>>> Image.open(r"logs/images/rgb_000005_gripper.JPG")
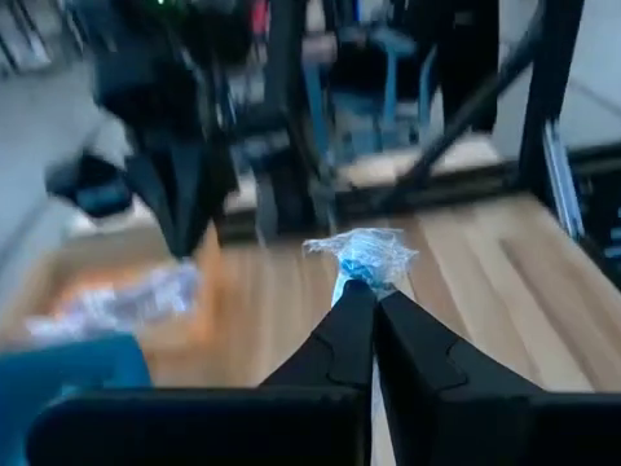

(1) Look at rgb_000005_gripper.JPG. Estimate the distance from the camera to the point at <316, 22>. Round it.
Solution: 175 centimeters
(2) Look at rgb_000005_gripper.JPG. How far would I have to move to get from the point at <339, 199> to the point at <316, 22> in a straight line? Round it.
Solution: 136 centimeters
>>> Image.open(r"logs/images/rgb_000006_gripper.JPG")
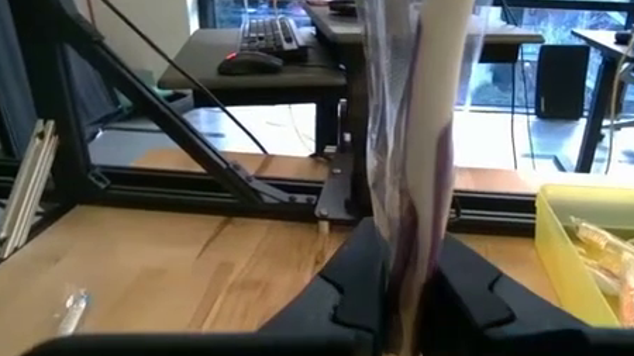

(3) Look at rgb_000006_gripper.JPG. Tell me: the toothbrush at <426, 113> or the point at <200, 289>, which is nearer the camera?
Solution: the toothbrush at <426, 113>
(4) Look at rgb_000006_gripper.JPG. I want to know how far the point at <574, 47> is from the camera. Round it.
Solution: 292 centimeters
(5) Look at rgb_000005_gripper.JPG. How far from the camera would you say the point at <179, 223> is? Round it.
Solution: 29 centimeters
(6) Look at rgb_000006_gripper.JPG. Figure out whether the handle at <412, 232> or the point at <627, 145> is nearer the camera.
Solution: the handle at <412, 232>
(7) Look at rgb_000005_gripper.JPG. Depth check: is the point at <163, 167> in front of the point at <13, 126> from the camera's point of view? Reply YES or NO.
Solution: YES
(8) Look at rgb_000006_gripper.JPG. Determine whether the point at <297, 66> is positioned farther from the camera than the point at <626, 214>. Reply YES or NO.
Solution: YES
